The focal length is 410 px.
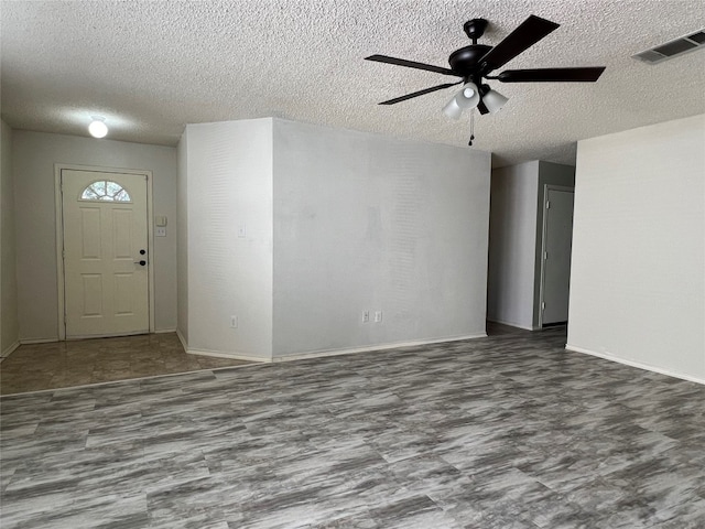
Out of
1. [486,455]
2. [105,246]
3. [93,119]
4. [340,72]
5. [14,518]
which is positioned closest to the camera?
[14,518]

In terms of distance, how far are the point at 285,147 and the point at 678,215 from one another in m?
3.97

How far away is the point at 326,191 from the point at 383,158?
85 centimetres

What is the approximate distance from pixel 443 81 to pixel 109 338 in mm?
4940

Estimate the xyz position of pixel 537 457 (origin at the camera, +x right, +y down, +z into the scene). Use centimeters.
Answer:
(111, 116, 249)

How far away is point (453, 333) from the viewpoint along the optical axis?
5527mm

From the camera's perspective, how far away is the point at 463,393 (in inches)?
139

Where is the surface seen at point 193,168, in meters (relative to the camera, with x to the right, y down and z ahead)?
(-1.73, -1.05, 4.50)

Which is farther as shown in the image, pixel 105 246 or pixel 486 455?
pixel 105 246

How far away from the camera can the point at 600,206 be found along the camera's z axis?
477cm

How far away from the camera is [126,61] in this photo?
289 cm

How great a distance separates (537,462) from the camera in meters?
2.44

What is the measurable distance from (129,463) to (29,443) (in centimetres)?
76

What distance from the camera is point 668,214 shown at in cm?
414

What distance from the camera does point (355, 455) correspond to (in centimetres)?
250

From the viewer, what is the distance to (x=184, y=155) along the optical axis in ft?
15.4

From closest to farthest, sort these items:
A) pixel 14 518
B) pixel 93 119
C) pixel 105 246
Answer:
pixel 14 518, pixel 93 119, pixel 105 246

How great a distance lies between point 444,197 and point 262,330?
2.83 m

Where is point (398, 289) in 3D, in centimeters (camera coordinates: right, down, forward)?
(56, 30, 508)

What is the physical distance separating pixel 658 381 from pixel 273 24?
4.43 meters

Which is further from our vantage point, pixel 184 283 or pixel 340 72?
pixel 184 283

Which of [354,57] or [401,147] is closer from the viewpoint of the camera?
[354,57]

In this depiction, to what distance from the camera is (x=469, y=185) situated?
557 centimetres
